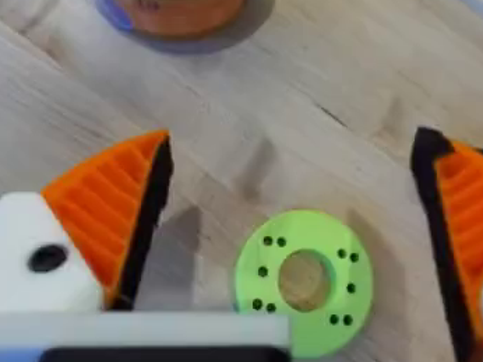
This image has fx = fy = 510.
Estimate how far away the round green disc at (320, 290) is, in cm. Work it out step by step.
Physical span ~ 8.7 cm
Edges: (252, 235), (362, 325)
Span in the image = sqrt((362 - 252)**2 + (325 - 235)**2) = 142 px
Distance from the camera = focal length * physical span / span in the image = 510 * 8.7 / 142 = 31.2 cm
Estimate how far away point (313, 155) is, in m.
0.367
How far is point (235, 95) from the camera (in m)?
0.372
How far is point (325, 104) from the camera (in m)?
0.383
